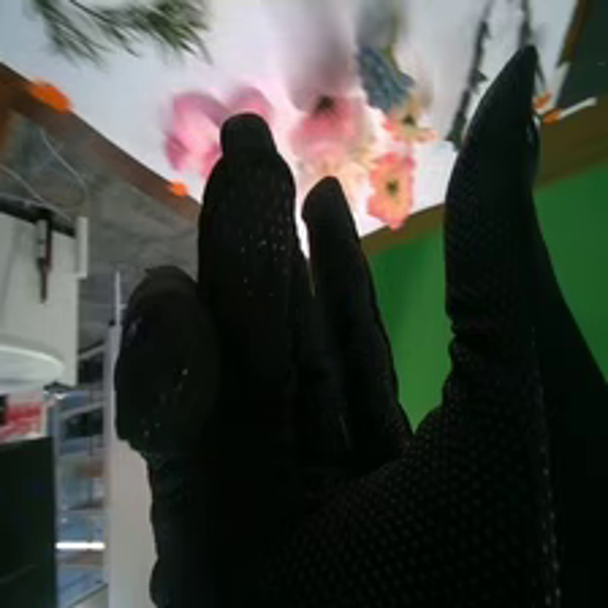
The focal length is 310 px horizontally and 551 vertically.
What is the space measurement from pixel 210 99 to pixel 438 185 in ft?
0.82

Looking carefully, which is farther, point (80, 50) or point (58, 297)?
point (58, 297)

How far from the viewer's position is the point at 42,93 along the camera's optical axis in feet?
0.61

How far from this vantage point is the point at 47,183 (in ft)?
5.38

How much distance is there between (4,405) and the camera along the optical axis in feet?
5.45

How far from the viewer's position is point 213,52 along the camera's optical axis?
7.27 inches

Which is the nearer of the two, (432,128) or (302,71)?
(302,71)

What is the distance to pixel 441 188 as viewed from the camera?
34.4 cm

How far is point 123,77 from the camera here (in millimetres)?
186

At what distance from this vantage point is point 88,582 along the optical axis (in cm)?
342.2

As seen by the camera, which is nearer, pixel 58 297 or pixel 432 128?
pixel 432 128

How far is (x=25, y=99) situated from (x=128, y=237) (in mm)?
2233

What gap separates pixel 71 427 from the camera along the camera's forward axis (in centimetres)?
372.4

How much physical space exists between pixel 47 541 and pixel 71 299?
58.07 inches

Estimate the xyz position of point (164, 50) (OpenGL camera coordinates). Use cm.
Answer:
(-8.4, 8.3, -17.9)

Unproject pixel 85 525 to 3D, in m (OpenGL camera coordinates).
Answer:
(-2.560, -1.451, -3.513)

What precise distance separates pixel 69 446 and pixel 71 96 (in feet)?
15.07

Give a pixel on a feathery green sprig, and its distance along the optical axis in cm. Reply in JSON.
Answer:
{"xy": [128, 25], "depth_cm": 16.5}
